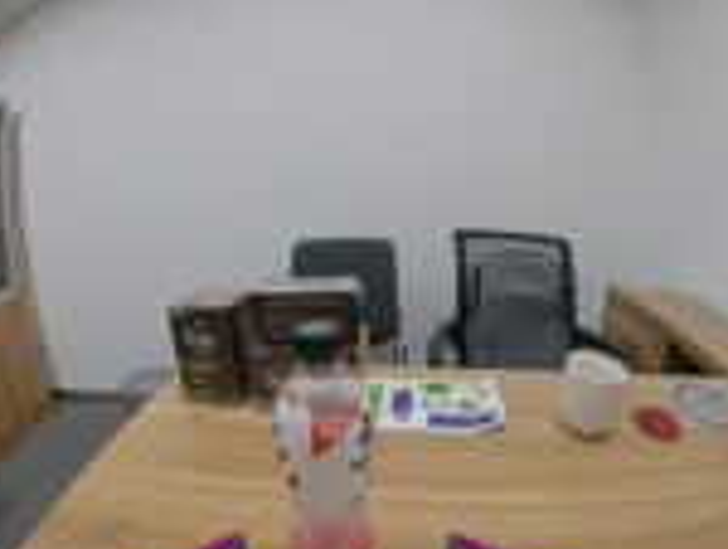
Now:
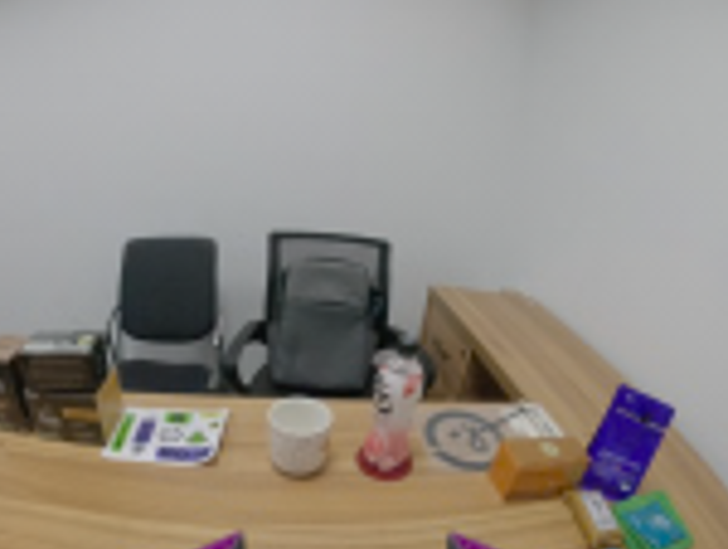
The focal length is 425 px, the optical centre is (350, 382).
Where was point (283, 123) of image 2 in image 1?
[444, 127]
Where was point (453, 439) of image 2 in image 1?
[699, 405]
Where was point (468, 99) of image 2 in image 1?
[608, 102]
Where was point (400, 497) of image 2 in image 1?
[686, 454]
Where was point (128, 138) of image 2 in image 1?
[283, 141]
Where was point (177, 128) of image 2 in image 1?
[335, 132]
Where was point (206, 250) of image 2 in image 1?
[384, 250]
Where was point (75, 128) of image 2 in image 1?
[221, 132]
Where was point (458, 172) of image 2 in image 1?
[612, 174]
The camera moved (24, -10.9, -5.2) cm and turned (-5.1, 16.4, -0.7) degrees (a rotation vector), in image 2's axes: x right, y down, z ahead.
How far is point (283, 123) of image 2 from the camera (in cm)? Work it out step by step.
In image 1: (444, 127)
Lens distortion: too large to triangulate
Depth by eye ~ 142.2 cm
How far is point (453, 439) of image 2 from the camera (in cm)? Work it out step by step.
In image 1: (699, 405)
Lens distortion: too large to triangulate
Depth by eye ~ 73.6 cm
